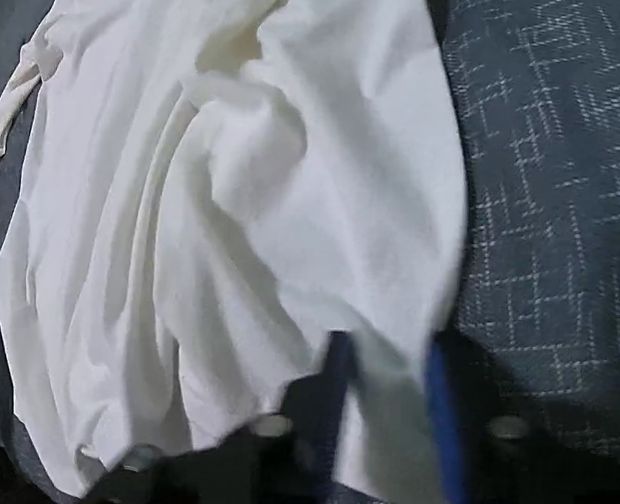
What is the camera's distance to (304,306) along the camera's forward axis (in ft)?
0.417

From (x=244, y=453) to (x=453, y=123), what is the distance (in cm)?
9.7

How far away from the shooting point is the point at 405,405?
105 mm

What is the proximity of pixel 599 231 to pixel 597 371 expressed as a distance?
34mm

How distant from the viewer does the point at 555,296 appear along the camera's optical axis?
9.1cm

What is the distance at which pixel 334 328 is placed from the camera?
0.120m

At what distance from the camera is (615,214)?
84mm

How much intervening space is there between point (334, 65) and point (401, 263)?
0.221 feet

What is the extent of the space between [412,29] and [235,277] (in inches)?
3.77

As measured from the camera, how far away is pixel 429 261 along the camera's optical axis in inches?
4.30

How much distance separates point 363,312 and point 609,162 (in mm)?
76

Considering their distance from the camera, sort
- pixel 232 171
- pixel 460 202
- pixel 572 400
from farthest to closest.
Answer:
pixel 232 171, pixel 460 202, pixel 572 400

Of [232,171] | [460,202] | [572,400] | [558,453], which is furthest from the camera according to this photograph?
[232,171]

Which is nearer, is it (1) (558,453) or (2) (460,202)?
(1) (558,453)

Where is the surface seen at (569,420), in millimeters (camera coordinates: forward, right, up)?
(85, 61, -42)

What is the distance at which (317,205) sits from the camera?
0.127 m

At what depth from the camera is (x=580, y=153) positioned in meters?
0.091

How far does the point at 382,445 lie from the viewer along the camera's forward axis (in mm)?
104

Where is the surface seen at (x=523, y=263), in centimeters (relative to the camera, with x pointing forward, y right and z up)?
(9.7, 5.2, -0.3)

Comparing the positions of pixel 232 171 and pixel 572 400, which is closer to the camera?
pixel 572 400

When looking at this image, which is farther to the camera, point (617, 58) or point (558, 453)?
point (617, 58)

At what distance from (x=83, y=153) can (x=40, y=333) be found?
11.4cm

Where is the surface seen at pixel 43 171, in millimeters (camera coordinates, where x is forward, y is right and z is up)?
(278, -206, 57)
